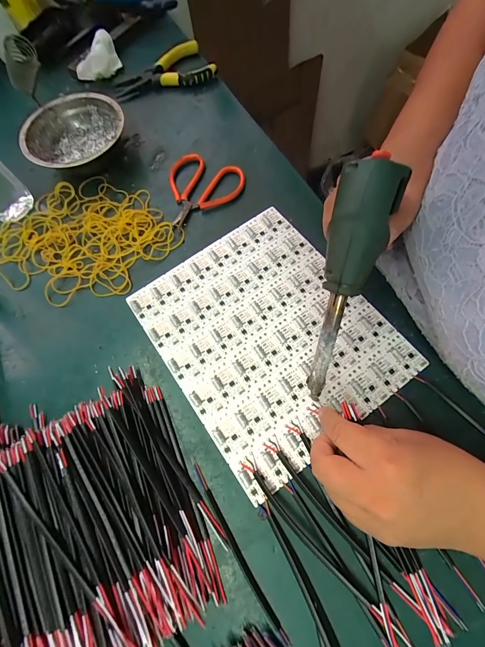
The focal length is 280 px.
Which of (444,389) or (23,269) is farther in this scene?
(23,269)

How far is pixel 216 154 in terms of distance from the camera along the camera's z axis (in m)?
0.365

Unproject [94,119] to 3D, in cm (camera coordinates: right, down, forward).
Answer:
(-19.6, -27.0, 36.9)

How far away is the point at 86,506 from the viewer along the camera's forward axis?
0.708 feet

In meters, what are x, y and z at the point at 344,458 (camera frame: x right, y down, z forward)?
(0.072, 0.095, 0.196)

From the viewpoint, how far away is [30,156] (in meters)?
0.328

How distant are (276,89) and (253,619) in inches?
36.32

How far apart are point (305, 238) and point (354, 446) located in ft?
0.727

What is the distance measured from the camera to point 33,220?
0.341 metres

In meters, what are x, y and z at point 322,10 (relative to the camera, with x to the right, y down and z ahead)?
(0.173, -0.675, 0.599)

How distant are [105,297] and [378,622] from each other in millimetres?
362

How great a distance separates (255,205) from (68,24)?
1.455 ft

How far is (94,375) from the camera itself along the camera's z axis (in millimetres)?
277

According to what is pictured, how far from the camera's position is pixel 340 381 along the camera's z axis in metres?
0.261

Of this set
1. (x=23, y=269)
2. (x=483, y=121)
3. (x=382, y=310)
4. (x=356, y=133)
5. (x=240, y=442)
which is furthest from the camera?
(x=356, y=133)

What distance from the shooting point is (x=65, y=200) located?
354 mm

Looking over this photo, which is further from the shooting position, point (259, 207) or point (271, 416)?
point (259, 207)

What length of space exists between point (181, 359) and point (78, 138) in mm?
322

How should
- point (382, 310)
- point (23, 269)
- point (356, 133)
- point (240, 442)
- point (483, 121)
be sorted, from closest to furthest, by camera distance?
point (483, 121)
point (240, 442)
point (382, 310)
point (23, 269)
point (356, 133)

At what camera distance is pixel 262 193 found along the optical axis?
0.340m

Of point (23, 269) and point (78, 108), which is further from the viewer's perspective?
point (78, 108)

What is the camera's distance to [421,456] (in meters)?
0.171

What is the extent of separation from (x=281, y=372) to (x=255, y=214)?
0.613 ft
